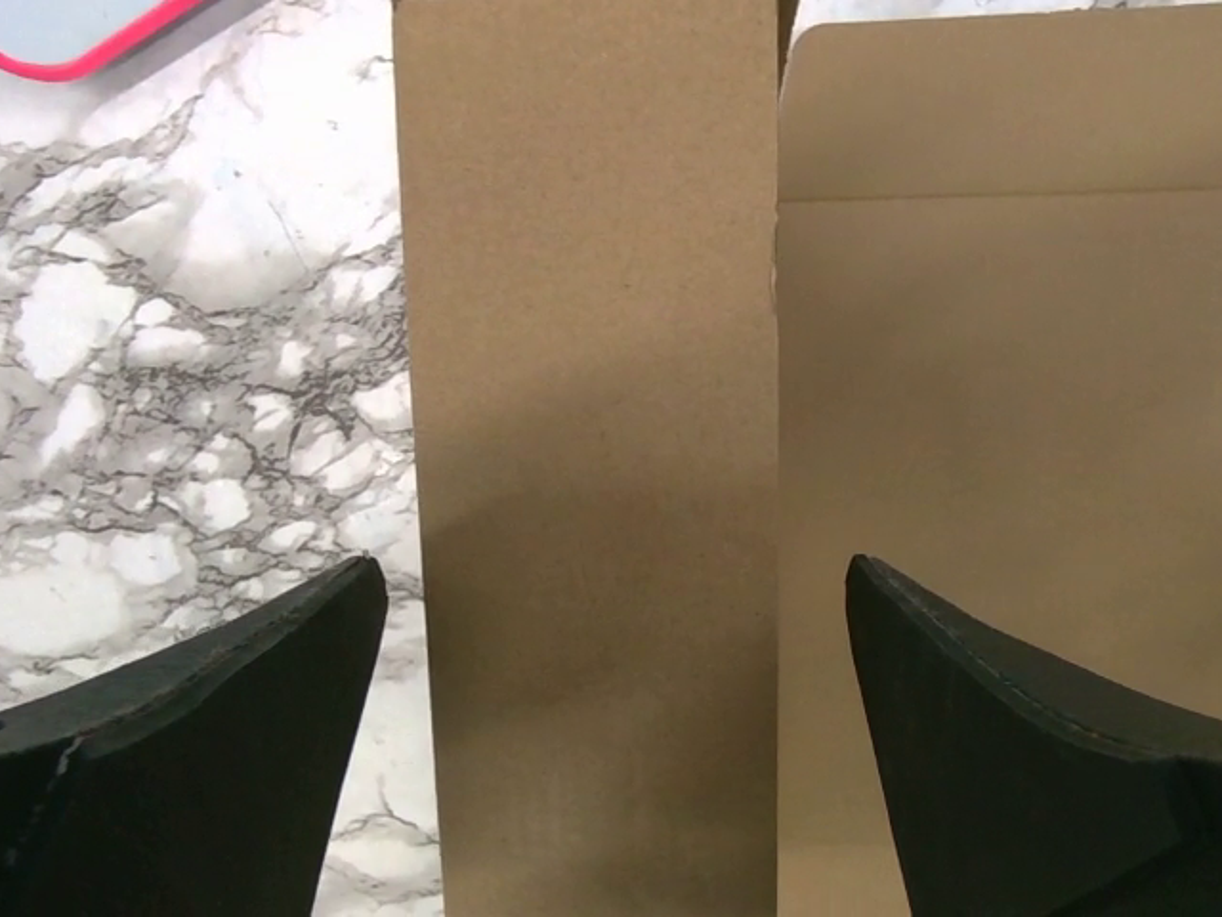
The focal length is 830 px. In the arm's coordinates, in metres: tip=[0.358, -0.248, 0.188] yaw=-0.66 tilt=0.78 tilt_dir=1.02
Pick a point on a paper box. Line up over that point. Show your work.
Paper box: at (1108, 371)
Spot straight below the gripper: (612, 572)
Gap right in the image ≈ 0.156 m
Gap up in the image ≈ 0.039 m
Image right, in the arm's axes = (cos(yaw), sin(yaw)) = (cos(-0.66), sin(-0.66)) = (0.790, -0.613)
Image up, in the arm's axes = (-sin(yaw), cos(yaw)) = (0.613, 0.790)
Move = gap right · image right + gap up · image up = 0.156 · (0.790, -0.613) + 0.039 · (0.613, 0.790) = (0.147, -0.065) m
New position = tip + move = (0.358, -0.248) + (0.147, -0.065) = (0.505, -0.313) m
Distance to move = √(0.147² + (-0.065)²) = 0.161 m
Lined up to begin with (within 0.02 m)? 0.161 ≥ 0.02, so no
